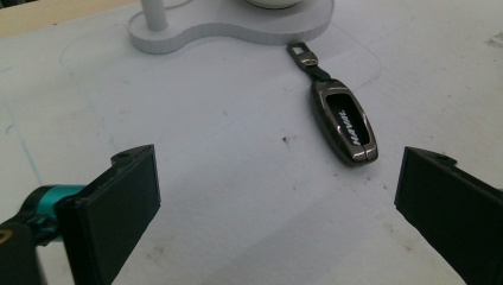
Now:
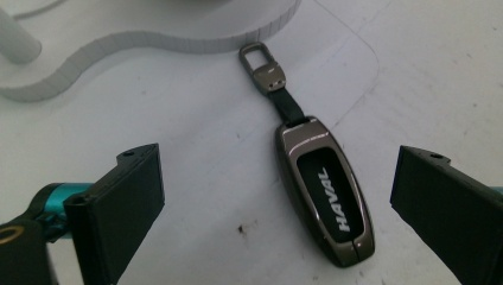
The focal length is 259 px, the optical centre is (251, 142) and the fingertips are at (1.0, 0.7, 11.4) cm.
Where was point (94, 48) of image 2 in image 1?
[198, 29]
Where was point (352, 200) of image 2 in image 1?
[362, 125]
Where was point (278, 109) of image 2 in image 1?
[312, 77]
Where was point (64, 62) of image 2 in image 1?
[181, 32]
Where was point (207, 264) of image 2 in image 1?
[261, 155]
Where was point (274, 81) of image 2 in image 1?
[310, 60]
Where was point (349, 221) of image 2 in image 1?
[360, 139]
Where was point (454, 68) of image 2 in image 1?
[434, 74]
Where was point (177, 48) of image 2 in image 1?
[248, 38]
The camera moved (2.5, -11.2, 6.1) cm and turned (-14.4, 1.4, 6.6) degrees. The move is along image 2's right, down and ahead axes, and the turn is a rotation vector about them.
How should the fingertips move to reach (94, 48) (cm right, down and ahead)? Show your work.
Same point in image 1: (198, 29)
Lens distortion: small
With the camera's turn undone = (198, 29) rotated by (14.4, -1.4, -6.6) degrees = (163, -52)
Shift in y = -52 − 48 = -100 px
Pixels from centre = -52 − 142 = -194 px
Depth = (focal length × move down − pixels from centre × move ahead) / shift = (259 × (-11.2) − (-194) × 6.1) / (-100) = (-2900.8 − (-1183.4)) / (-100) = -1717.4 / (-100) = 17.2 cm
Right of the camera ≈ -10.6 cm
Down from the camera ≈ -6.4 cm
Offset = (right, down, depth) − fingertips = (-10.6, -6.4, 17.2) − (1.0, 0.7, 11.4) = (-11.6, -7.1, 5.8) cm
Is that point where the fingertips would close? no
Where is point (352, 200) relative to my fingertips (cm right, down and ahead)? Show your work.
Same point in image 1: (362, 125)
Lens distortion: small
With the camera's turn undone = (362, 125) rotated by (14.4, -1.4, -6.6) degrees = (354, 45)
Shift in y = 45 − 200 = -155 px
Pixels from centre = 45 − 142 = -97 px
Depth = (focal length × move down − pixels from centre × move ahead) / shift = (259 × (-11.2) − (-97) × 6.1) / (-155) = (-2900.8 − (-591.7)) / (-155) = -2309.1 / (-155) = 14.9 cm
Right of the camera = (x − centre x) × depth / focal length = (352 − 251) × 14.9 / 259 = 5.8 cm
Down from the camera = (y − centre y) × depth / focal length = (200 − 142) × 14.9 / 259 = 3.3 cm
Offset = (right, down, depth) − fingertips = (5.8, 3.3, 14.9) − (1.0, 0.7, 11.4) = (4.8, 2.6, 3.5) cm
Is that point where the fingertips would close? no
